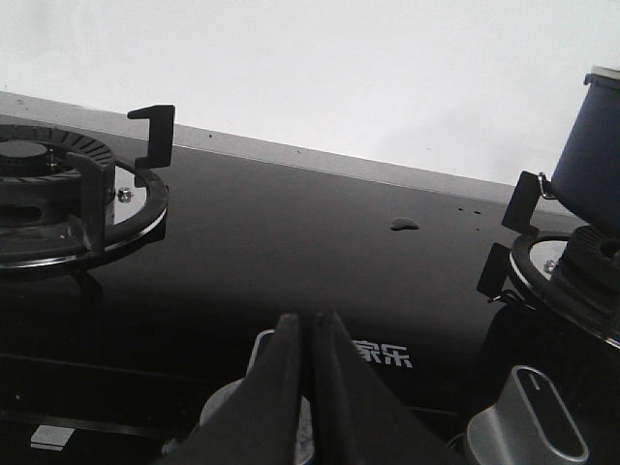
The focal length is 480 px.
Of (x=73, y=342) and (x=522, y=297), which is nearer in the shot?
(x=73, y=342)

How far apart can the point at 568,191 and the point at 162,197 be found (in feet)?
0.91

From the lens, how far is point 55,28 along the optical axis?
49.9 centimetres

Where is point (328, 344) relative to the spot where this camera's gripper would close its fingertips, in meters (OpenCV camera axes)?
(0.004, -0.007, -0.021)

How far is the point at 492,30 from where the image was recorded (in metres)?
0.52

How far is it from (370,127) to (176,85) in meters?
0.22

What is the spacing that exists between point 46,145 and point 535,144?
51.4 cm

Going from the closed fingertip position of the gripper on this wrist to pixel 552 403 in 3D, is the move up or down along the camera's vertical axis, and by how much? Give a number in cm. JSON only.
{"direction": "down", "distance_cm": 3.4}

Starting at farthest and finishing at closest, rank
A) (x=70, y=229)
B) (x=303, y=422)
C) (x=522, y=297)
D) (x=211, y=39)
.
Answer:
(x=211, y=39)
(x=522, y=297)
(x=70, y=229)
(x=303, y=422)

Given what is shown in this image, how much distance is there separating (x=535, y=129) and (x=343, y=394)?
56.9cm

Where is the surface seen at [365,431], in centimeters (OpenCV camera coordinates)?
(0.8, 3.1, 6.8)

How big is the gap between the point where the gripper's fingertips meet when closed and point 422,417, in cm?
11.7

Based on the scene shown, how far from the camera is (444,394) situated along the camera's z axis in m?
0.22

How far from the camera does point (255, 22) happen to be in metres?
0.51

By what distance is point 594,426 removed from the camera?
223mm

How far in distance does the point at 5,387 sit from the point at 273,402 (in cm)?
16.0

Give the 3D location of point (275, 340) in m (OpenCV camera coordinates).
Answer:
(-0.007, 0.026, 0.097)

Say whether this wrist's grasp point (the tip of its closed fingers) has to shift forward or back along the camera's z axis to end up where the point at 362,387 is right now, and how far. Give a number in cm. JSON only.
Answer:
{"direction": "back", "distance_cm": 3.6}

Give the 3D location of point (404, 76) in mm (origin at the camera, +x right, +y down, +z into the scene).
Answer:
(105, -154, 537)

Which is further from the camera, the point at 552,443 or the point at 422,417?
the point at 422,417

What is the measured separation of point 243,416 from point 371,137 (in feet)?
1.69

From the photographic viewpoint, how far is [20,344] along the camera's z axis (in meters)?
0.20

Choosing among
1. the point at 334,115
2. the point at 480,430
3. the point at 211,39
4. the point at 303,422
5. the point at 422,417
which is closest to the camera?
the point at 303,422

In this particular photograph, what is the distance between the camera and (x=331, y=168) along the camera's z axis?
1.687 ft

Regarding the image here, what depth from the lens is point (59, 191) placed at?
27.0cm

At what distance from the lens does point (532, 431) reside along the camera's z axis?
0.16 meters

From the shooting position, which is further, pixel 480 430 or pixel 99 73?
pixel 99 73
